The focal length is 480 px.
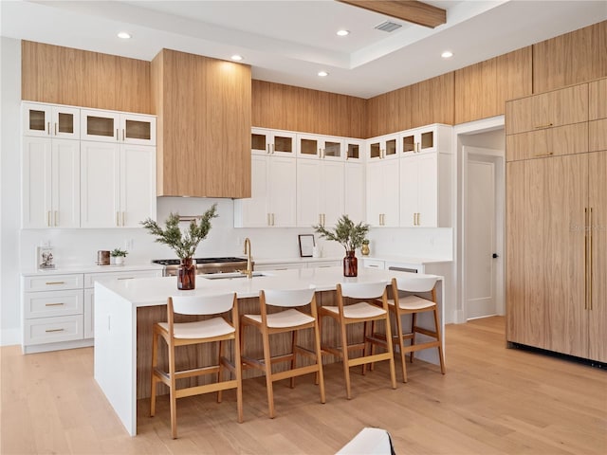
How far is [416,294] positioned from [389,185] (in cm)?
257

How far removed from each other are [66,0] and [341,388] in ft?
13.8

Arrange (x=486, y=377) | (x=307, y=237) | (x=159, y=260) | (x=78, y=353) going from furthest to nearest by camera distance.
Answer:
(x=307, y=237) → (x=159, y=260) → (x=78, y=353) → (x=486, y=377)

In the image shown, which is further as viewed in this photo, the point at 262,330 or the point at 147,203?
the point at 147,203

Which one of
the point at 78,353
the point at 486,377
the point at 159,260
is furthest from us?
the point at 159,260

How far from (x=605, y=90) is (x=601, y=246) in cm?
136

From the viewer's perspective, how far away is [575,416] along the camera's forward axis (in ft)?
10.6

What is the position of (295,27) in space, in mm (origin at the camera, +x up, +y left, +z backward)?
(2168, 88, -5215)

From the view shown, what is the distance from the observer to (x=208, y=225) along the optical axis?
357cm

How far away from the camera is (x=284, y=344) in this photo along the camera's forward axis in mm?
4105

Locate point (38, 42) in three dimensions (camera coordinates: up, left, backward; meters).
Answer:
(2.00, 2.86, -5.18)

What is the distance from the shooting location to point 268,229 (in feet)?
22.3

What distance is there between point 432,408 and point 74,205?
13.5 feet

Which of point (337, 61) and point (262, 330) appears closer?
point (262, 330)

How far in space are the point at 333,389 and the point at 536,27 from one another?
3970 millimetres

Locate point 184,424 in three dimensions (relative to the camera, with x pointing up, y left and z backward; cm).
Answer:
(-128, 77, -312)

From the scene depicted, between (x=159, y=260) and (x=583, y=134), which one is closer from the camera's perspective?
(x=583, y=134)

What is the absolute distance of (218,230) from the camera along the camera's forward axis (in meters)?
6.33

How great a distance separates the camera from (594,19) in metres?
4.55

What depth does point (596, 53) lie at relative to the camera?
15.3ft

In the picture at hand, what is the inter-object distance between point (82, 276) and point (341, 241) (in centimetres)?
277

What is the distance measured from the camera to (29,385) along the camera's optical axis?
3.85 metres

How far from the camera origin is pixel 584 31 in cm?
474
